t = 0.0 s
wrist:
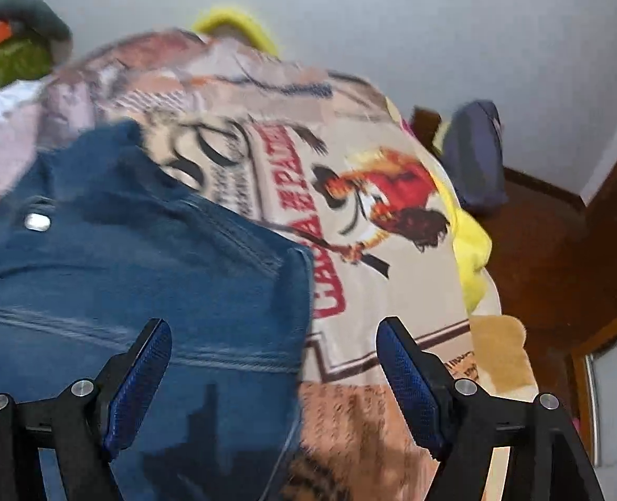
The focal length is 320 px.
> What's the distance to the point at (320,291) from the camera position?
26 centimeters, roughly.
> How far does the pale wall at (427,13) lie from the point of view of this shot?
95 centimeters from the camera.
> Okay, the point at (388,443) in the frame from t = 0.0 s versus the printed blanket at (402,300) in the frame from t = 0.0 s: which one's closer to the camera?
The point at (388,443) in the frame from t = 0.0 s is in front.
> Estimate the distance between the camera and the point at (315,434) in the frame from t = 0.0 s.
Close to 20 centimeters.
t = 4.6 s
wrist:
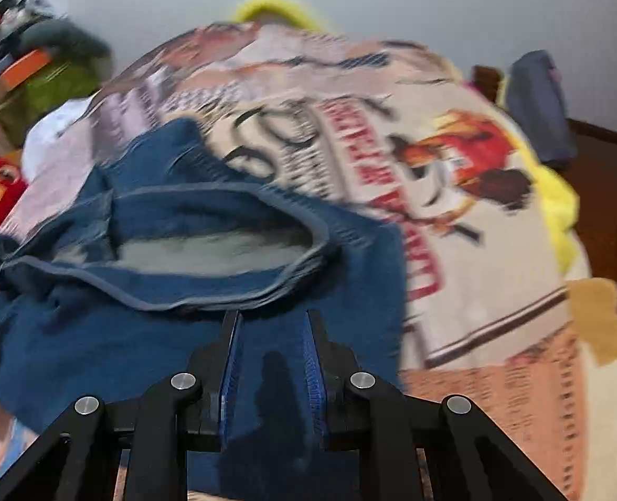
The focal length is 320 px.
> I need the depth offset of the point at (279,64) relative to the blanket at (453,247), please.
About 21 centimeters further away.
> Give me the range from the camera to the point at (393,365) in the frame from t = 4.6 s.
Somewhere near 16 centimeters.
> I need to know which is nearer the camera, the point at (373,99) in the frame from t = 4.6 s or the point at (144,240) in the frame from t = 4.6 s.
Looks like the point at (144,240) in the frame from t = 4.6 s.
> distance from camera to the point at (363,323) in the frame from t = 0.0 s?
The camera is 25 centimeters from the point at (363,323) in the frame from t = 0.0 s.
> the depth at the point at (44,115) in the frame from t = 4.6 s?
Looks like 102 centimeters.
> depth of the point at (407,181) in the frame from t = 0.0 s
It's 38 centimeters away.
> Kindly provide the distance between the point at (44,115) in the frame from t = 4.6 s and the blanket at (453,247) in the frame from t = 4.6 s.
165 centimeters
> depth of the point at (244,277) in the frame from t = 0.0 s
Somewhere near 23 centimeters.
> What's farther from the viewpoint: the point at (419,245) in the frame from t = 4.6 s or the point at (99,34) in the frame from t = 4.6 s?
That would be the point at (99,34) in the frame from t = 4.6 s.
